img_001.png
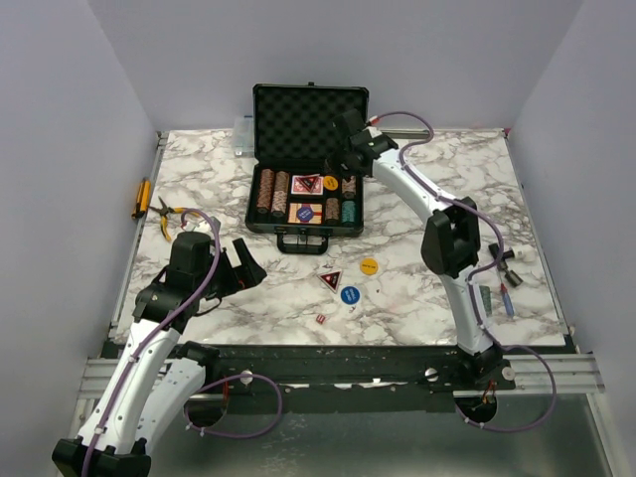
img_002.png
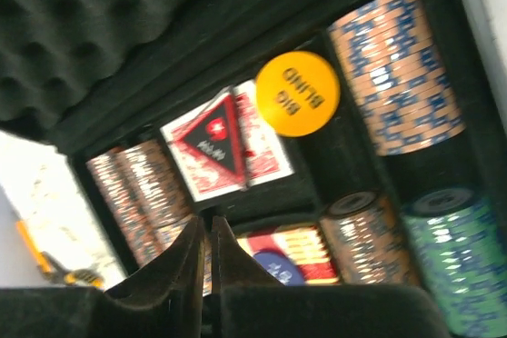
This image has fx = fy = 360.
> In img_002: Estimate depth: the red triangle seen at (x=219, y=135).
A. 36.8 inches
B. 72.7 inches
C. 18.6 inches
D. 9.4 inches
D
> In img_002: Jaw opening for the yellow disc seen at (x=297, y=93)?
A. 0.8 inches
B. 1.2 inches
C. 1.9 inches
C
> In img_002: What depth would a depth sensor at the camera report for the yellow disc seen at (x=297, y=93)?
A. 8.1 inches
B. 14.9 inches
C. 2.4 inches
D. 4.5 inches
A
